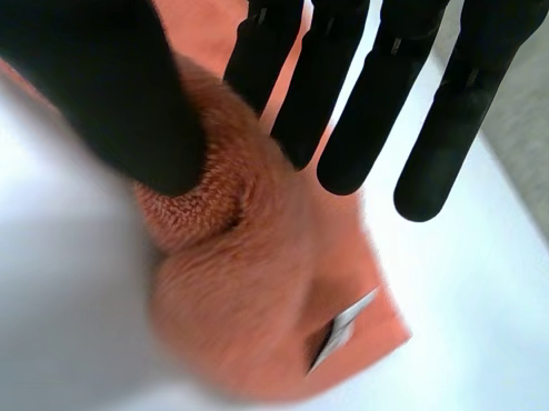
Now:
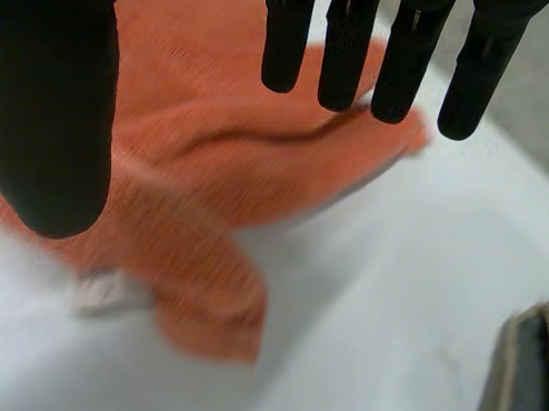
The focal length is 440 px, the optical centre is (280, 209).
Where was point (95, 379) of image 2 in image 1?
[215, 400]
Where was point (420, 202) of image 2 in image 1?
[496, 324]
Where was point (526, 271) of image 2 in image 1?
out of view
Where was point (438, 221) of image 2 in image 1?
[509, 349]
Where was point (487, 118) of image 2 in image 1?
out of view
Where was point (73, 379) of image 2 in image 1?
[198, 393]
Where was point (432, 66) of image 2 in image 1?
[516, 195]
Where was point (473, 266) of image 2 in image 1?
[535, 407]
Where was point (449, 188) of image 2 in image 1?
[521, 319]
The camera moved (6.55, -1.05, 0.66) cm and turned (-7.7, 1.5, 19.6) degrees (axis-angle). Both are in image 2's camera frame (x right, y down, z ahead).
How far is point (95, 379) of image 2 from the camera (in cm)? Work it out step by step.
In image 1: (215, 400)
Lens distortion: small
With the camera's turn undone = (215, 400) rotated by (7.7, -1.5, -19.6) degrees = (262, 346)
Shift in x = 262 - 95 = 167 px
Pixels from centre = 262 - 280 = -18 px
Depth = (focal length × move right - pixels from centre × move ahead) / shift = (440 × 6.55 - (-18) × 0.66) / 167 = (2882 - (-11.88)) / 167 = 2893.88 / 167 = 17.3 cm
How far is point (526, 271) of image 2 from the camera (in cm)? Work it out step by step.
In image 1: out of view, so can't triangulate
Depth ≈ 37.5 cm
